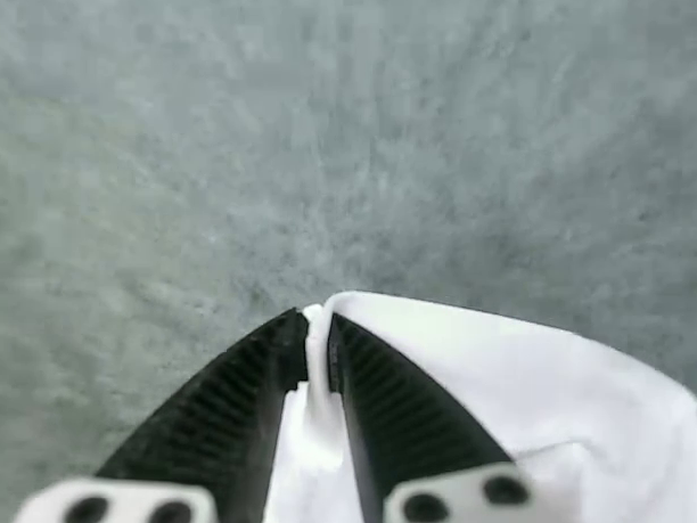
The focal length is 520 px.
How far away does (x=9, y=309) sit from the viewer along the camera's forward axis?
165mm

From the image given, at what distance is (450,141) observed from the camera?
0.142 m

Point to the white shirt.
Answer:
(514, 386)

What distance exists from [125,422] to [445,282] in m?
0.114

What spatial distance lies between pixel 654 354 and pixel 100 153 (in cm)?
17.2

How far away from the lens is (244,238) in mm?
153

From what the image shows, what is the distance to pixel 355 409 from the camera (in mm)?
105

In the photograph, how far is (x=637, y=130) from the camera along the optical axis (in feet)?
0.453

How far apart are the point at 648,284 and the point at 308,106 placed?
0.109 m

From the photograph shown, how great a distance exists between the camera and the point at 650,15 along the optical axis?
0.130m

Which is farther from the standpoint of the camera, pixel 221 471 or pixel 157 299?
pixel 157 299

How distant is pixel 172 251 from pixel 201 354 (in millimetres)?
34

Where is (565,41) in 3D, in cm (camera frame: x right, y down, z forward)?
(5.6, -5.7, 13.5)

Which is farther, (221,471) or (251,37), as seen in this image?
(251,37)

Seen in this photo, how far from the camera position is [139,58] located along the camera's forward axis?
14.3cm

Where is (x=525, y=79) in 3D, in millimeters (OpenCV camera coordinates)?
(47, -48, 137)

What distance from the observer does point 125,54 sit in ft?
0.468
